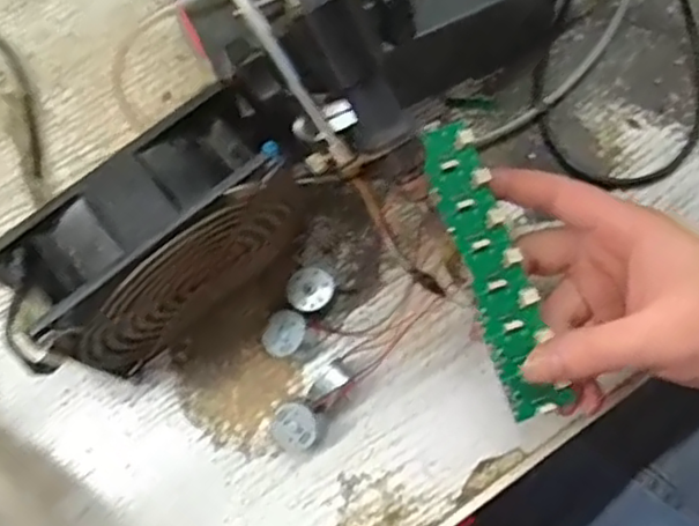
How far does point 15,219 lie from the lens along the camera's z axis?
410 millimetres

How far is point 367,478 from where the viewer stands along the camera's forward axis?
0.369m

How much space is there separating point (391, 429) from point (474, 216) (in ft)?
0.372

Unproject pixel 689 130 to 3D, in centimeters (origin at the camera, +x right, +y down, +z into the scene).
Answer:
(18.7, -7.3, 41.8)

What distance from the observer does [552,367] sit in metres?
0.325

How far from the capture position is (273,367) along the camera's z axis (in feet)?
1.267

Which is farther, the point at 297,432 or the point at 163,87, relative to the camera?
the point at 163,87

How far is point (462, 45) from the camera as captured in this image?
0.429 metres

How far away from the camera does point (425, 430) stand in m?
0.376

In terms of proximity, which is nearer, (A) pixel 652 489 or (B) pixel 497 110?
(B) pixel 497 110

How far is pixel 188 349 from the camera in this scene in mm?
388

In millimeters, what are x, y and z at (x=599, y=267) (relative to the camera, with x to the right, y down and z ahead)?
(114, 2, 347)

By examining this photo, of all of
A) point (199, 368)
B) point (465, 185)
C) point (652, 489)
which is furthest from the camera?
point (652, 489)

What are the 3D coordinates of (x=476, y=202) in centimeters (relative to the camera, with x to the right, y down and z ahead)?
(5.9, -2.8, 34.9)

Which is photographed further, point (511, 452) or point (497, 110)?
point (497, 110)

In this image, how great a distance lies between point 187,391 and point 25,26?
236 mm

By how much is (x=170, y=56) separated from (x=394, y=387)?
225 mm

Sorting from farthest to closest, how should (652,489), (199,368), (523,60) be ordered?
(652,489), (523,60), (199,368)

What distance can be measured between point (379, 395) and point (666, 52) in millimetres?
253

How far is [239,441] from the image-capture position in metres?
0.376

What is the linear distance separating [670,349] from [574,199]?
0.253ft

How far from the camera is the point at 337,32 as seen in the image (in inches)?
10.53

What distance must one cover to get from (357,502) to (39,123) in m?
0.270
